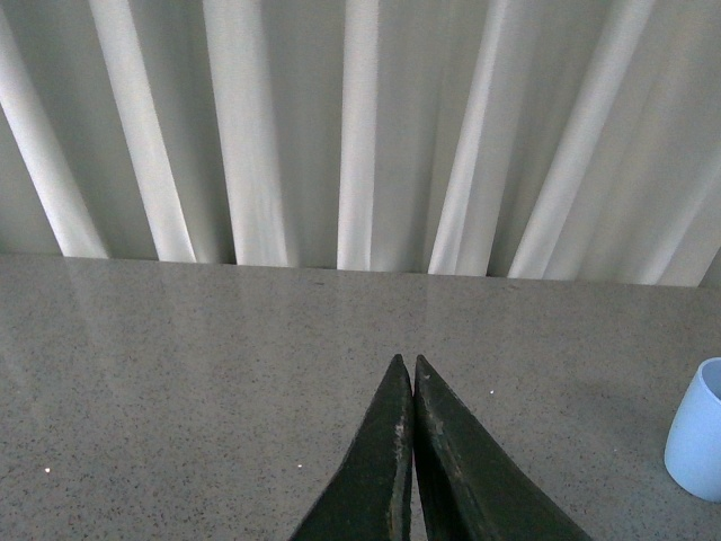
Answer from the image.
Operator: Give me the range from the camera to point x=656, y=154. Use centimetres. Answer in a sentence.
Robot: The depth is 57.3 centimeters.
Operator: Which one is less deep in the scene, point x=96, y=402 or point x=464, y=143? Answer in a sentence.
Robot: Point x=96, y=402 is nearer.
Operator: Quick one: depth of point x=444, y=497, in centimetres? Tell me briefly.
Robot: Somewhere near 7.1 centimeters.
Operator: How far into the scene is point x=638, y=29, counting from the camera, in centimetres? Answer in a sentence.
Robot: Its depth is about 46.6 centimeters.
